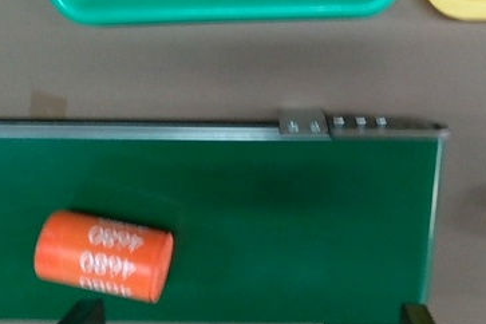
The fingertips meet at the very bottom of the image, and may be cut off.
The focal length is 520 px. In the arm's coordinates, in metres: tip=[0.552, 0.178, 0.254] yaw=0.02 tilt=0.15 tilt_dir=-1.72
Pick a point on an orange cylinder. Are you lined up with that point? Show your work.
Orange cylinder: pixel (102, 255)
Spot straight below the gripper: (279, 144)
Error right in the image ≈ -0.120 m
Error up in the image ≈ -0.072 m
Image right, in the arm's axes = (cos(yaw), sin(yaw)) = (cos(0.02), sin(0.02)) = (1.000, 0.020)
Image up, in the arm's axes = (-sin(yaw), cos(yaw)) = (-0.020, 1.000)
Move = error right * image right + error up * image up = -0.120 * (1.000, 0.020) + (-0.072) * (-0.020, 1.000) = (-0.119, -0.074) m
Target = tip + move = (0.552, 0.178) + (-0.119, -0.074) = (0.433, 0.104) m
Distance to move = sqrt((-0.119)^2 + (-0.074)^2) = 0.140 m
Lined up (within 0.02 m)? 0.140 >= 0.02, so no
